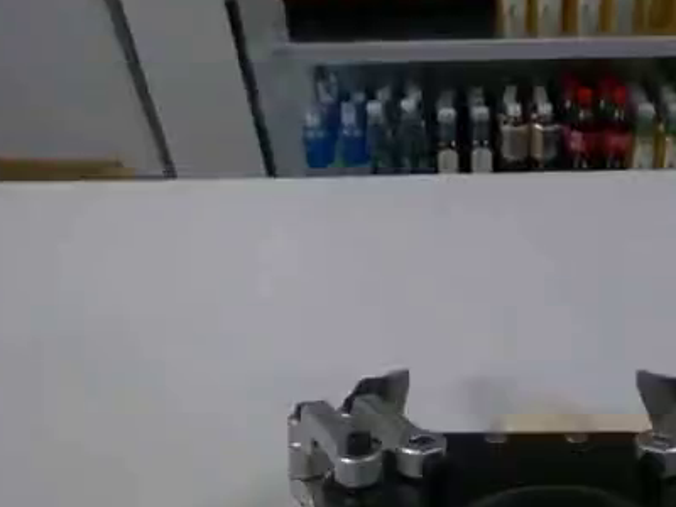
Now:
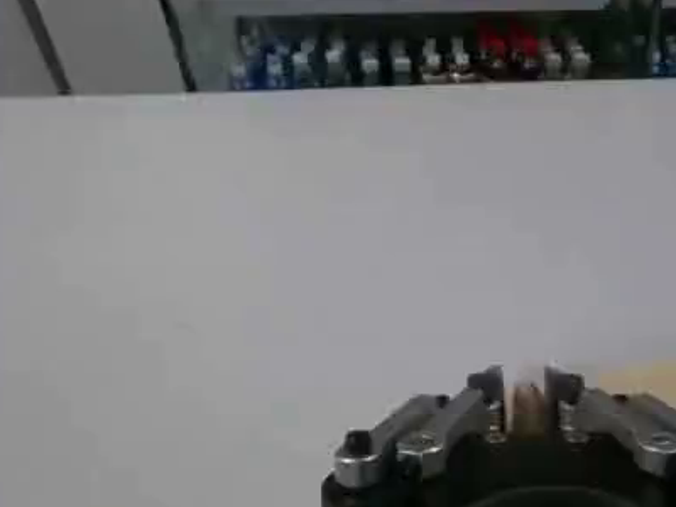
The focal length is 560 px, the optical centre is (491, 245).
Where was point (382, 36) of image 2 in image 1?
[461, 83]
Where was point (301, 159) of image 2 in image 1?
[347, 286]
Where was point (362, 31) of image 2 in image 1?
[440, 77]
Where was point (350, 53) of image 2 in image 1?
[426, 102]
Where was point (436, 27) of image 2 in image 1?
[519, 73]
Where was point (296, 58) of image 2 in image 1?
[371, 107]
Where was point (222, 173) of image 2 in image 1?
[245, 305]
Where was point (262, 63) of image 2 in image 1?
[337, 112]
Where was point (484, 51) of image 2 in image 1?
[569, 100]
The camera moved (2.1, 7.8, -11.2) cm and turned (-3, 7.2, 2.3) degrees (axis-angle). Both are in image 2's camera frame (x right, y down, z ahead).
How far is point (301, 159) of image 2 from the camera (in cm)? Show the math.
Same point in image 1: (347, 286)
Lens distortion: small
Without the rotation = (347, 286) rotated by (3, -7.2, -2.3) degrees = (271, 265)
Shift in y = 265 - 159 = 106 px
Pixels from centre = 265 - 245 = 20 px
Depth = (focal length * move down - pixels from centre * move ahead) / shift = (560 * 7.8 - 20 * (-11.2)) / 106 = (4368 - (-224)) / 106 = 4592 / 106 = 43.3 cm
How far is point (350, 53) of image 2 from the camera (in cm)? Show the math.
Same point in image 1: (426, 102)
Lens distortion: small
Without the rotation = (426, 102) rotated by (3, -7.2, -2.3) degrees = (345, 71)
Shift in y = 71 - 53 = 18 px
Pixels from centre = 71 - 245 = -174 px
Depth = (focal length * move down - pixels from centre * move ahead) / shift = (560 * 7.8 - (-174) * (-11.2)) / 18 = (4368 - 1948.8) / 18 = 2419.2 / 18 = 134.4 cm
